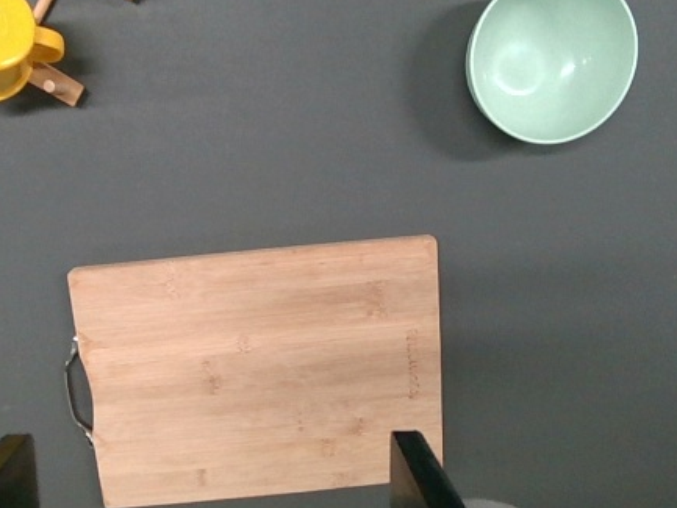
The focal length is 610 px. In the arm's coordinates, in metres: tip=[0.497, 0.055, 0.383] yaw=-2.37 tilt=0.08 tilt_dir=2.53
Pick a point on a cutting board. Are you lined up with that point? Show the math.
Cutting board: pixel (260, 372)
Spot straight below the gripper: (235, 241)
Gap right in the image ≈ 0.020 m
Gap up in the image ≈ -0.121 m
Image right, in the arm's axes = (cos(yaw), sin(yaw)) = (cos(-2.37), sin(-2.37)) = (-0.717, -0.697)
Image up, in the arm's axes = (-sin(yaw), cos(yaw)) = (0.697, -0.717)
Move = gap right · image right + gap up · image up = 0.020 · (-0.717, -0.697) + (-0.121) · (0.697, -0.717) = (-0.099, 0.073) m
New position = tip + move = (0.497, 0.055) + (-0.099, 0.073) = (0.398, 0.128) m
Length of the move = √((-0.099)² + 0.073²) = 0.123 m
Lined up (within 0.02 m)? 0.123 ≥ 0.02, so no
